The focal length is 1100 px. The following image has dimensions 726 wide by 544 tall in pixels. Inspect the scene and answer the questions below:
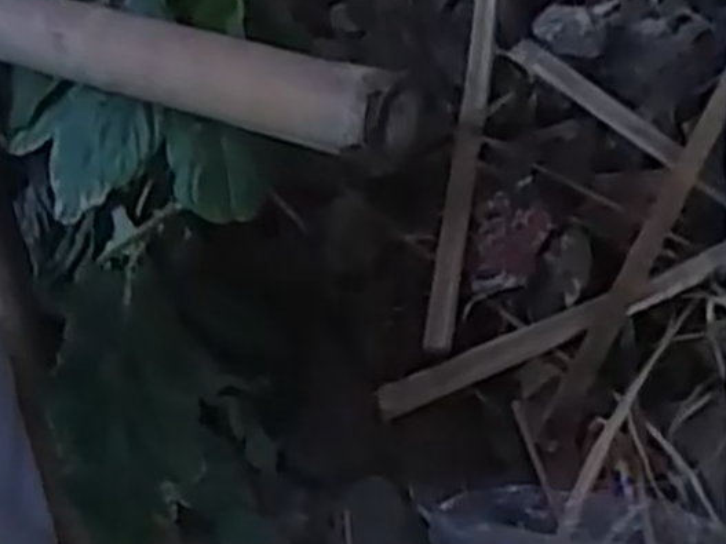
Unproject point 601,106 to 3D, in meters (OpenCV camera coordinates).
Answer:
(0.219, -0.152, 1.062)

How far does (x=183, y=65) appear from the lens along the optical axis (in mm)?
692

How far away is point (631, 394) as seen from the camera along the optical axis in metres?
0.868

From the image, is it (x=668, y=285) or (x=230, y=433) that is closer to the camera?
(x=230, y=433)

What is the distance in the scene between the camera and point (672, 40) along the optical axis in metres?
1.118

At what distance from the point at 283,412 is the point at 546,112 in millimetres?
428

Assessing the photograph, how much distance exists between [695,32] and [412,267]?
1.308 feet

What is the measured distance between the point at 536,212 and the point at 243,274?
0.263m

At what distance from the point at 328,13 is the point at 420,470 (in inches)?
20.87

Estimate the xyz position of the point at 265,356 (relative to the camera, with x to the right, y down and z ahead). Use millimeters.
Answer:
(-73, 63, 815)

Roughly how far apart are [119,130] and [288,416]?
0.784 ft

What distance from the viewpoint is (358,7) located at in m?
1.154

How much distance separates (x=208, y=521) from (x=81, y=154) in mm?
275

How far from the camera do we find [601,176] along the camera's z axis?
1.001m

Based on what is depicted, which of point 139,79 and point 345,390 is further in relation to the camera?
point 345,390

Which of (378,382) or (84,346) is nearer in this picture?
(84,346)

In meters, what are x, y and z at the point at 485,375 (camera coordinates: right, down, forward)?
(0.095, 0.081, 0.868)

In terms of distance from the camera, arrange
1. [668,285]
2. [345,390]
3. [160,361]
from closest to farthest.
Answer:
[160,361] → [345,390] → [668,285]

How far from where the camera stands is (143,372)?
66.1 cm

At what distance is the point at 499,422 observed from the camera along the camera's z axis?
850 millimetres

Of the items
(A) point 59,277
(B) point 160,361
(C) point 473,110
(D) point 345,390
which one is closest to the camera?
(B) point 160,361

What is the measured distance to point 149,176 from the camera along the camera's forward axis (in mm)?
744

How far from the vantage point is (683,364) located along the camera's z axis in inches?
34.90
